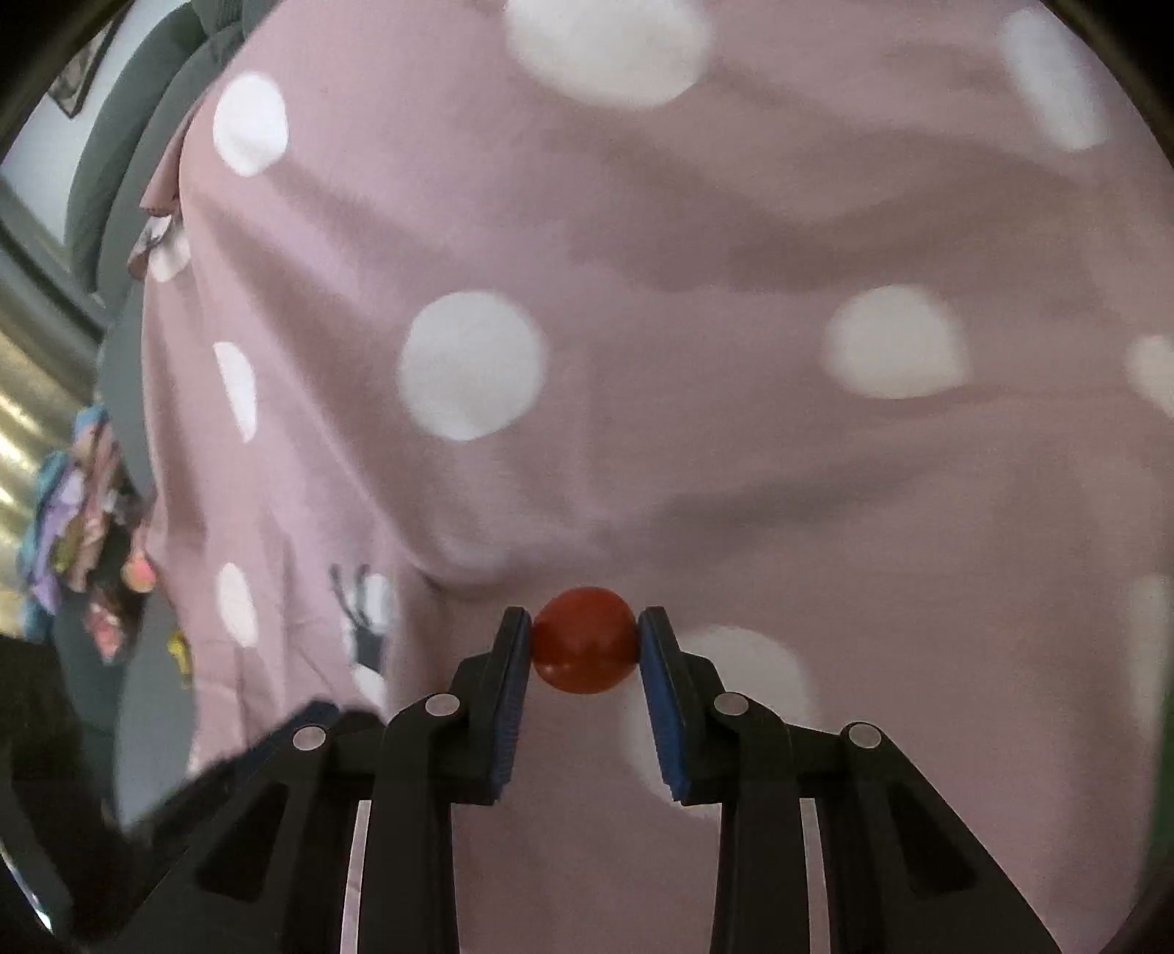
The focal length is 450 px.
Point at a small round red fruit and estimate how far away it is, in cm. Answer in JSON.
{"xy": [582, 649], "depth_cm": 11.1}
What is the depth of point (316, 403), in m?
0.184
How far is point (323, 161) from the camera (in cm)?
14.5
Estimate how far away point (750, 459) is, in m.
0.159
